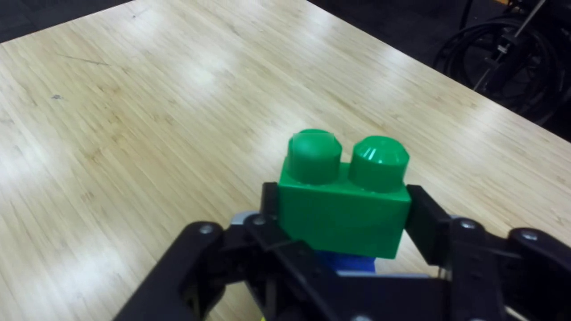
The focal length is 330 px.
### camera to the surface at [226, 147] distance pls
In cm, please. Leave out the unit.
29.3

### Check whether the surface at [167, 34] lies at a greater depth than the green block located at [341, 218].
Yes

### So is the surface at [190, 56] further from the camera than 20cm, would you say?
Yes

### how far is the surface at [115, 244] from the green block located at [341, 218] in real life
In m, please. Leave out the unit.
0.168

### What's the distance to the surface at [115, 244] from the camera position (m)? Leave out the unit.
0.231

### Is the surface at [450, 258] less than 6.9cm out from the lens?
No

